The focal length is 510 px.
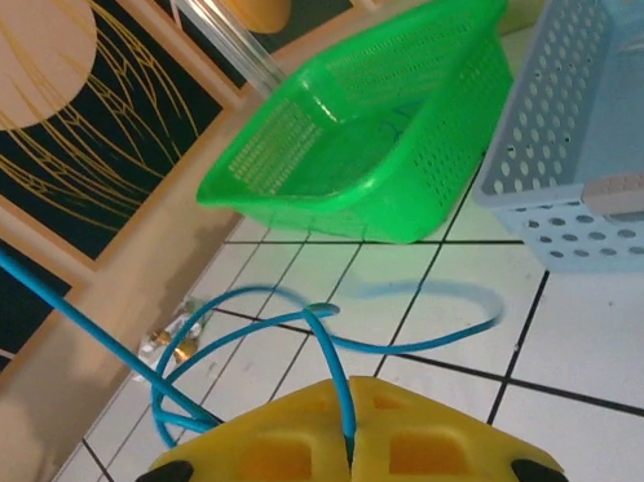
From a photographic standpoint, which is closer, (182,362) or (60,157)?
(182,362)

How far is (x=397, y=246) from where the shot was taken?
1.473 ft

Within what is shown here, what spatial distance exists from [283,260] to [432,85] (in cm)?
25.6

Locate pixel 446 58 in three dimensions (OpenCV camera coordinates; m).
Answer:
(0.129, -0.189, 0.516)

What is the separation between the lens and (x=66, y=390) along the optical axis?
2.271 ft

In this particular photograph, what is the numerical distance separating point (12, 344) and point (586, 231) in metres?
0.674

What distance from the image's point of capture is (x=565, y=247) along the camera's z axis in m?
0.284

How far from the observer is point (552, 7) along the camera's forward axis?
0.364m

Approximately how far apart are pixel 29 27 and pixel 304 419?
765mm

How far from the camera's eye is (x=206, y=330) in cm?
59.9

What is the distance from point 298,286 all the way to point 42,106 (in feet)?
1.442

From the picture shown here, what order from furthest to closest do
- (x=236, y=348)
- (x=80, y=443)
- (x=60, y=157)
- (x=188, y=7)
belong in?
(x=188, y=7)
(x=60, y=157)
(x=80, y=443)
(x=236, y=348)

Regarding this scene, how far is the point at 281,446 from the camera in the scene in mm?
73

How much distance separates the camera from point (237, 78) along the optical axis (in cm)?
83.4

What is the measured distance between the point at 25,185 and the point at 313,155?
1.235ft

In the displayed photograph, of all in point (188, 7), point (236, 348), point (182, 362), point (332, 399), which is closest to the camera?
point (332, 399)

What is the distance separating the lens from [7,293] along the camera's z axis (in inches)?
25.71

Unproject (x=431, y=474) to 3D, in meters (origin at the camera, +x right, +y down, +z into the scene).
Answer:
(0.016, 0.033, 0.073)

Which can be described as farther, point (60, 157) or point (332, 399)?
point (60, 157)

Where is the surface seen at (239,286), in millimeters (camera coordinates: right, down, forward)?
(-97, 53, 614)

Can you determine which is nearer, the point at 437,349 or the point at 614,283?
the point at 614,283

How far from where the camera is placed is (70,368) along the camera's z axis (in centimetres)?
69.4

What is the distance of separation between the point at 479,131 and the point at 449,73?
7.8 centimetres
